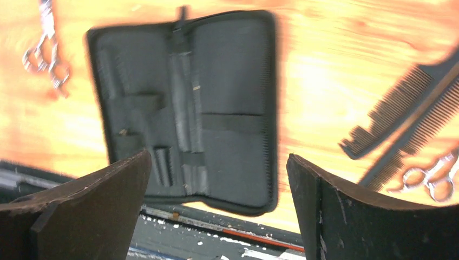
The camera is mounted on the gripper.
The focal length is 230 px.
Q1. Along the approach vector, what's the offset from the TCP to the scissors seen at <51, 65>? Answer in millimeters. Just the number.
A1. 161

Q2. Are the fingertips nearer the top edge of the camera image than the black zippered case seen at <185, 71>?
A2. no

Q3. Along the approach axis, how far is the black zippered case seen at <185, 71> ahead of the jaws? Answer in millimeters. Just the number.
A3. 131

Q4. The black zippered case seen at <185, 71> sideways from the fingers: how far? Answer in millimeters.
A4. 40 left

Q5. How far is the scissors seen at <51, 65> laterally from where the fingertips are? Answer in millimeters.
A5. 213 left

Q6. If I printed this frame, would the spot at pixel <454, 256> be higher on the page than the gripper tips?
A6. no

